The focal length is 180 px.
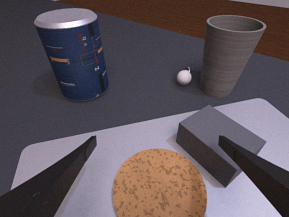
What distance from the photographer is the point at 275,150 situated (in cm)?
19.8

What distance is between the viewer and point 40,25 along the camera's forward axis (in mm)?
198

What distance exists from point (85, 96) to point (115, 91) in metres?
0.049

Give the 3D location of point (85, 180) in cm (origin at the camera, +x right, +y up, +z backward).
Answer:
(-5.7, -7.1, -17.5)

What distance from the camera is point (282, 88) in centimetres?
28.4

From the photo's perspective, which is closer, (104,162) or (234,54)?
(104,162)

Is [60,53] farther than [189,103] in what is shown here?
No

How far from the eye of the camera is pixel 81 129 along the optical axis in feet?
0.737

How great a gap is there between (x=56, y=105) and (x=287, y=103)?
0.336 meters

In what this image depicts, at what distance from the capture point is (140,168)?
180 millimetres

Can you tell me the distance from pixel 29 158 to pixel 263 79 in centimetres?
36.2

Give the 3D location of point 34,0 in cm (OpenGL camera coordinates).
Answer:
(-49.6, 48.8, -80.6)

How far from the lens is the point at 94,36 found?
0.725 ft

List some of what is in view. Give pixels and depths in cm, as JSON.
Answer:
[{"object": "coaster", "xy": [159, 186], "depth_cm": 16.6}, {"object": "bulb", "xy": [184, 76], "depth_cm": 27.9}, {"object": "cup", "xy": [227, 51], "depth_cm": 21.5}, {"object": "can", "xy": [74, 52], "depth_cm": 21.3}, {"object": "block", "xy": [205, 142], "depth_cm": 16.7}]

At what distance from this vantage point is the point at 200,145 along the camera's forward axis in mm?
172

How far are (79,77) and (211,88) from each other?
18.7 centimetres

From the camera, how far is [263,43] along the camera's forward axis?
2119 millimetres

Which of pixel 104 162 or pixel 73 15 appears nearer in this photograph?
pixel 104 162
